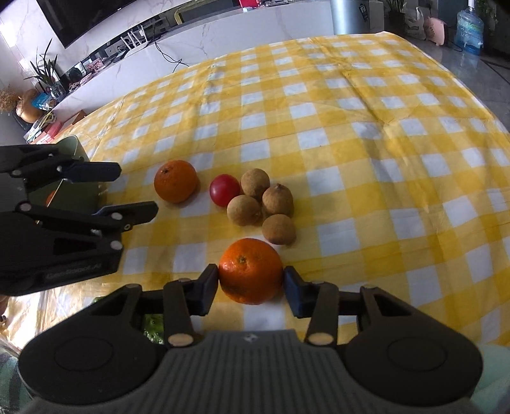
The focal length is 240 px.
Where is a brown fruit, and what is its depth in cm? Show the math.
Location: (243, 210)
Edge pixels: (226, 213), (260, 206)
Apparent span = √((260 − 226)² + (213 − 206)²) = 35 px
Actual span ≈ 2.8 cm
Depth = focal length × actual span / apparent span = 240 × 2.8 / 35 = 19.2 cm
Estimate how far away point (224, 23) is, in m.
1.186
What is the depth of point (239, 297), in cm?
13.4
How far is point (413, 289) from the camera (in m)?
0.140
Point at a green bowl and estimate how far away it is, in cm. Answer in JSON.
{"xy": [80, 197], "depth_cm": 22.7}
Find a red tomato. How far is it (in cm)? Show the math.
Location: (223, 187)
Edge pixels: (212, 200), (235, 178)
Apparent span = √((235 − 212)² + (200 − 178)²) = 32 px
Actual span ≈ 2.8 cm
Depth = focal length × actual span / apparent span = 240 × 2.8 / 32 = 21.0 cm
